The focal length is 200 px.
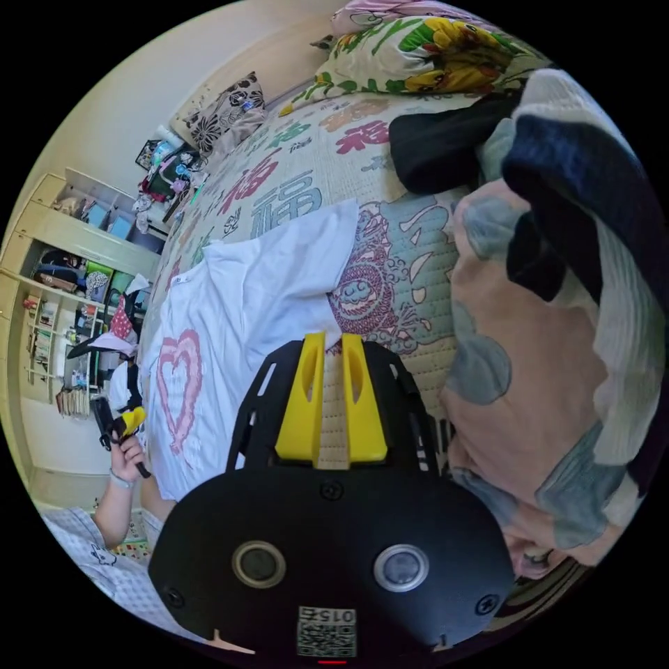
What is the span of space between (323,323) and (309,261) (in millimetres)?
77

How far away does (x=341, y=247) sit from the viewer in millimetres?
205

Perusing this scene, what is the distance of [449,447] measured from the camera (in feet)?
0.42

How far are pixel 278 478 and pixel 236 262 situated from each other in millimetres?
327

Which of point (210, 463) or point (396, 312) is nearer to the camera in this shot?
point (396, 312)

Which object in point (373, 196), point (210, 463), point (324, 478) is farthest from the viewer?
point (210, 463)

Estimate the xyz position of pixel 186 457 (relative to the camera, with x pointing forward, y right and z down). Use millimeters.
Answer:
(297, -315, 246)

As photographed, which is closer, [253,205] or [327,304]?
[327,304]

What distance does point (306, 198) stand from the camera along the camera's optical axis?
25.2cm

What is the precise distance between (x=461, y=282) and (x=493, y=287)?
0.092ft

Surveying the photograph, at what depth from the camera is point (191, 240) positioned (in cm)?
50.0

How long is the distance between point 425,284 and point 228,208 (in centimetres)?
50.8

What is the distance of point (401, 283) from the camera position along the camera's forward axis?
0.17m

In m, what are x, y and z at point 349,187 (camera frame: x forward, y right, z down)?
(0.220, 0.018, -0.206)

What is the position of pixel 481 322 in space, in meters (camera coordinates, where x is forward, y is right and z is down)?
(0.103, 0.091, -0.011)

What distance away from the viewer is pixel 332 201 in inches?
8.96

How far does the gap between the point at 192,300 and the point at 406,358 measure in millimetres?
442

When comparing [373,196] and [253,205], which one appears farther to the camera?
[253,205]

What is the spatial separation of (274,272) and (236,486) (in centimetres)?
24.3

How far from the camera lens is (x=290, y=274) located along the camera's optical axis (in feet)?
0.73

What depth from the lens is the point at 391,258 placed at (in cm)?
17.9

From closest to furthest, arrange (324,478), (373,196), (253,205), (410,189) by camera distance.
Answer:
(324,478), (410,189), (373,196), (253,205)

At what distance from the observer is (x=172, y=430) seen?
1.115 feet
